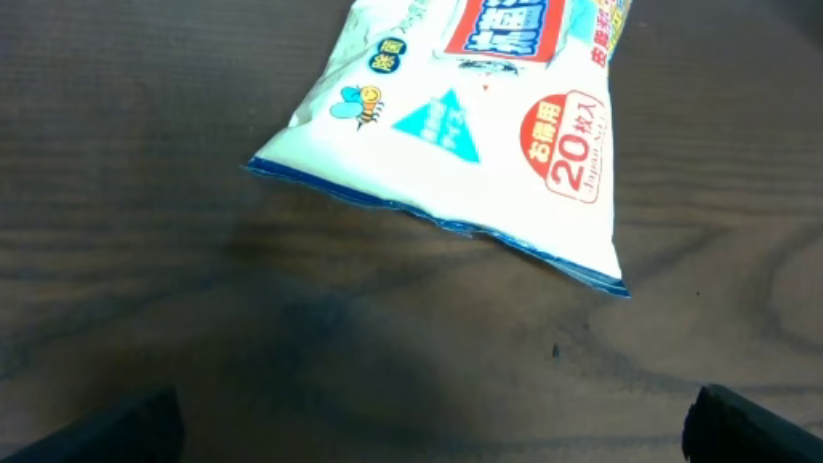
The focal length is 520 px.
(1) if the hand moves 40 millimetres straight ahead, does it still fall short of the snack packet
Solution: Yes.
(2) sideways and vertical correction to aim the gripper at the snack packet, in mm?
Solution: right 8 / up 24
